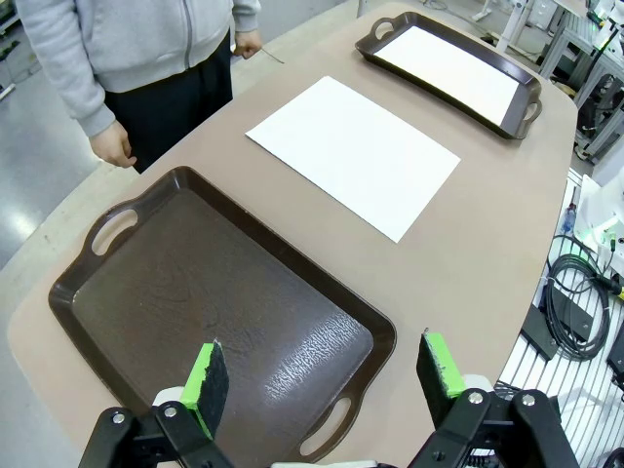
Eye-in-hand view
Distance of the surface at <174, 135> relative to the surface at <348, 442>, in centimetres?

Approx. 70.0 cm

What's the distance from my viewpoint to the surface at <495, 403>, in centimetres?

Approx. 8.9 cm

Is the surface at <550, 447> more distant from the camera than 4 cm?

Yep

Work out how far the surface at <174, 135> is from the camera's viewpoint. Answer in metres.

Approx. 0.738 m

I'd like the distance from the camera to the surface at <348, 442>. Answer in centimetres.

Approx. 36.0 cm

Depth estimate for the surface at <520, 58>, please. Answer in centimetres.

Approx. 220.6 cm

